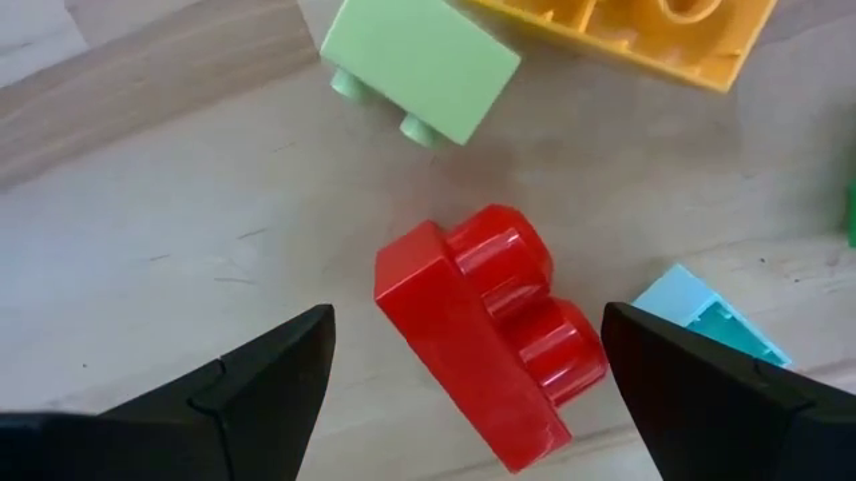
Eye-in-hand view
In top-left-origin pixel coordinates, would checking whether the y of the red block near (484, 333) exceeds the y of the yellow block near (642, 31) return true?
Yes
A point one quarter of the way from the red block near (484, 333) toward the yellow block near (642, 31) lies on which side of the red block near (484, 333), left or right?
Right
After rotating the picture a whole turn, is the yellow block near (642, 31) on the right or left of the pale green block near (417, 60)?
Right
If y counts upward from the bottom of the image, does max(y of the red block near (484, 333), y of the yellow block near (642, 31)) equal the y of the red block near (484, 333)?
No
